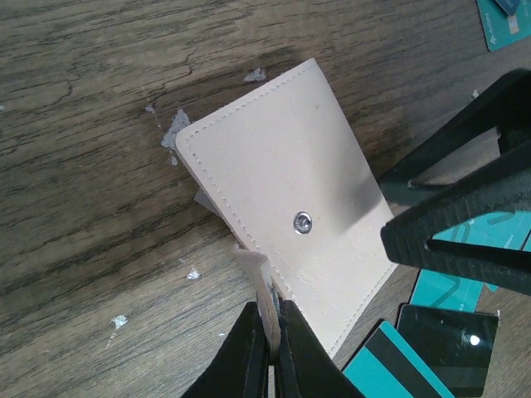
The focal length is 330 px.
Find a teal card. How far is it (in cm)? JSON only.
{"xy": [504, 29], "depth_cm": 20.1}
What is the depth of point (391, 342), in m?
0.18
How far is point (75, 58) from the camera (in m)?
0.12
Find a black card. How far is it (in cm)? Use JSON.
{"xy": [452, 340], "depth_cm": 19.7}
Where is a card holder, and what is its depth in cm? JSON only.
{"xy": [275, 157], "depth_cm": 12.2}
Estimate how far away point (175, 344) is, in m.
0.14
